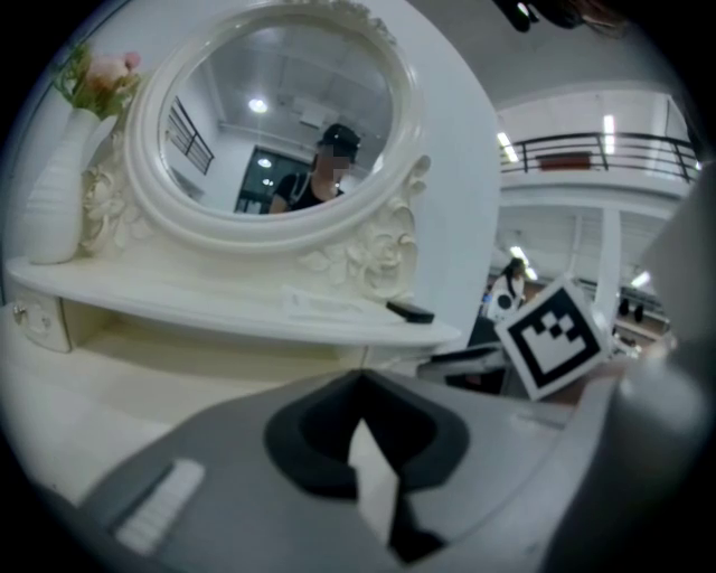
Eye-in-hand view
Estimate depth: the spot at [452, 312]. The camera sees the spot at [452, 312] at a depth of 54.4 cm.
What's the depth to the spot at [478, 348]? The spot at [478, 348] appears at a camera distance of 18.7 cm.
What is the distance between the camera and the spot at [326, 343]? The photo places the spot at [326, 343] at a depth of 14.9 cm.
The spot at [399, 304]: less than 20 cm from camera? no
